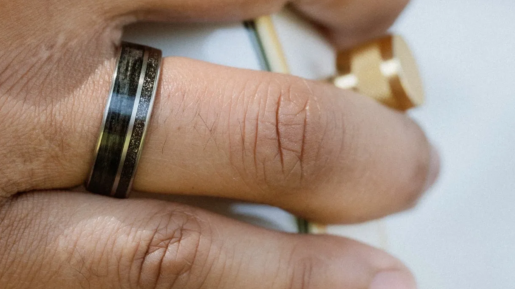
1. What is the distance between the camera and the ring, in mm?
162 mm
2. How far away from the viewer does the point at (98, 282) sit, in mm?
164 mm
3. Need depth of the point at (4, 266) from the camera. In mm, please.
163 mm
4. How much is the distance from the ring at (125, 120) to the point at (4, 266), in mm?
26 mm
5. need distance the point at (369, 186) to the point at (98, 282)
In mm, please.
42 mm
